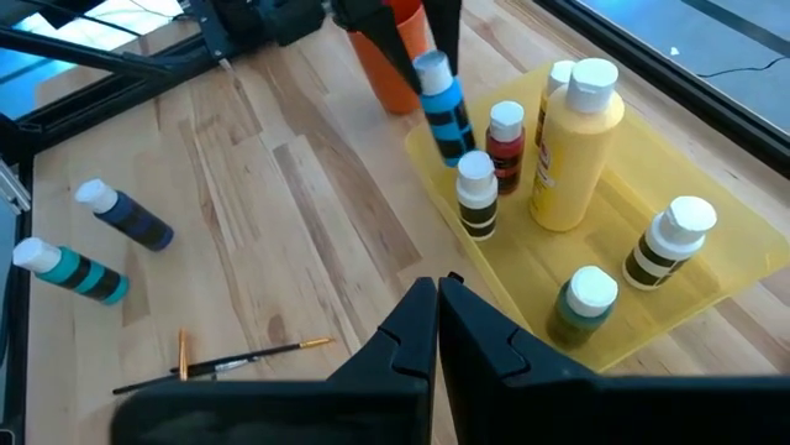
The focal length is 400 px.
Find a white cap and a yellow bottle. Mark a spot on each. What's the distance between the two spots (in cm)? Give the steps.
White cap: at (594, 74), depth ≈ 24.4 cm
Yellow bottle: at (585, 110), depth ≈ 25.6 cm
Offset across the image ≈ 1.9 cm
Depth offset = 25.6 − 24.4 = 1.2 cm
Straight-line distance = √(offset across the image² + depth offset²) = √(1.9² + 1.2²) = 2.2 cm
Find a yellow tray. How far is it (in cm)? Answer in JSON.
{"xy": [527, 258], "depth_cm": 36.6}
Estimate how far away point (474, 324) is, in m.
0.075
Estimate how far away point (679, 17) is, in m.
1.686
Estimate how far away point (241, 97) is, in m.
0.561
